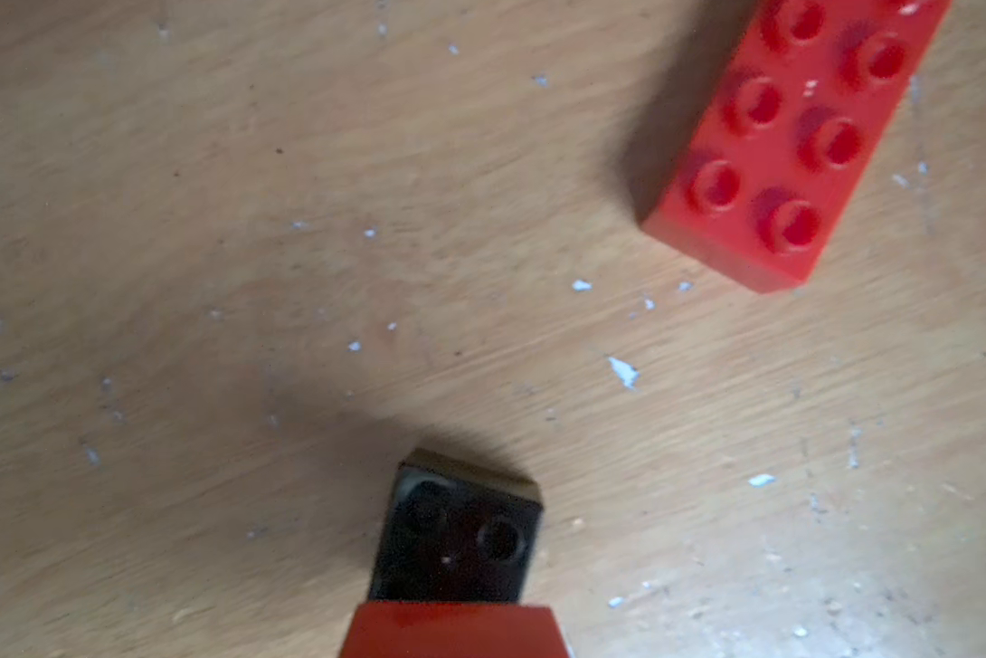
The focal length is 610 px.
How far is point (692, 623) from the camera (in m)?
0.14
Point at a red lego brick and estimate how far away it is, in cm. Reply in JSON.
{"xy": [845, 23], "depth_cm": 11.8}
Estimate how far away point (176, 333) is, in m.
0.15
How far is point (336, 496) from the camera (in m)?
0.15
